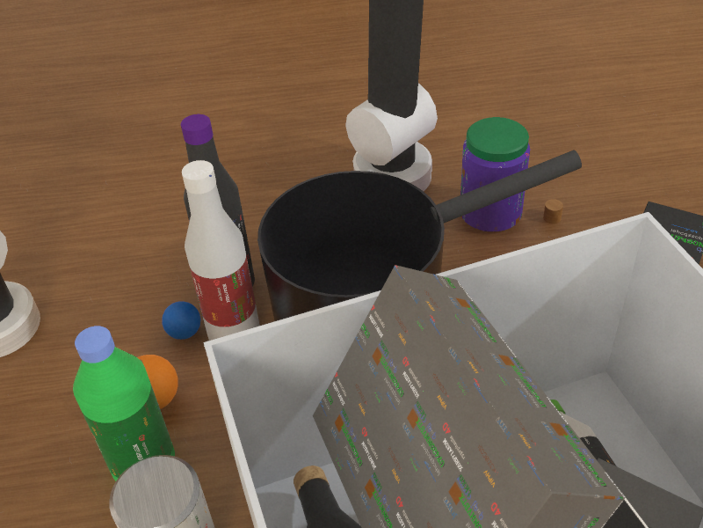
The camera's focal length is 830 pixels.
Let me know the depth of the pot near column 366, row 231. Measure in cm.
102.0
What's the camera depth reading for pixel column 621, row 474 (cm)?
67.1
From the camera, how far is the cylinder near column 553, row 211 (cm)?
103.7
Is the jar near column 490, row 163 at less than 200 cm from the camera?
yes
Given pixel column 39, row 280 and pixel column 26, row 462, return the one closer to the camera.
pixel column 26, row 462
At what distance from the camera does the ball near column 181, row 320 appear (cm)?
91.5
